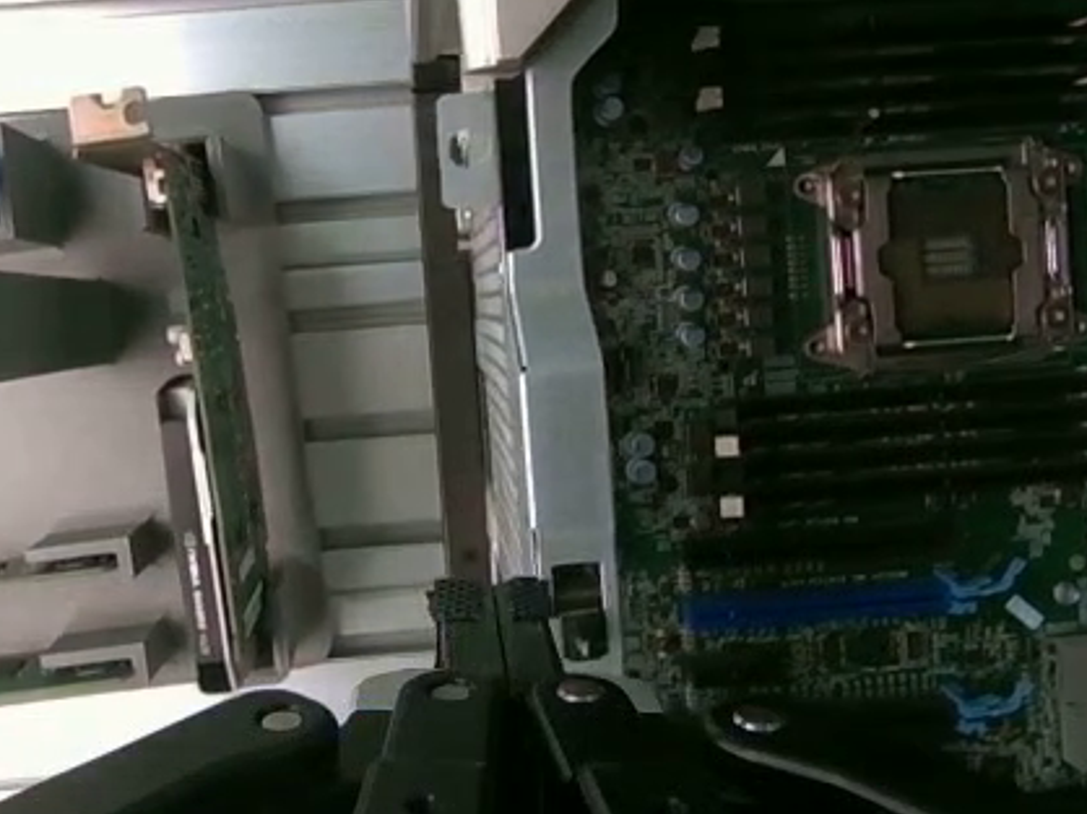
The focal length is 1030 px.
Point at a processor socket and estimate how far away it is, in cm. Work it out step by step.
Location: (945, 237)
Endpoints: (827, 265), (1066, 249)
Apparent span = √((1066 − 827)² + (265 − 249)²) = 240 px
Actual span ≈ 8.4 cm
Distance from the camera = focal length × actual span / apparent span = 1030 × 8.4 / 240 = 36.0 cm
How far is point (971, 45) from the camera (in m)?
0.35
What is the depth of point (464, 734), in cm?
9.6
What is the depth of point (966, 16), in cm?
35.3
